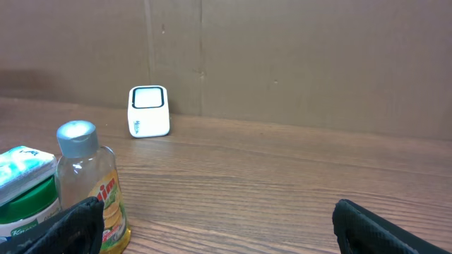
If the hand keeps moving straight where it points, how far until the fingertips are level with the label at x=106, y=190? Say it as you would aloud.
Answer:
four inches
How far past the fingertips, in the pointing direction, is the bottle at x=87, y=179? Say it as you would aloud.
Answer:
four inches
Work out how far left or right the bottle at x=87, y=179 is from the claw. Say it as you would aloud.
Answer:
left: five inches
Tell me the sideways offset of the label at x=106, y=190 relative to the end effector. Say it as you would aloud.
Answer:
left: five inches
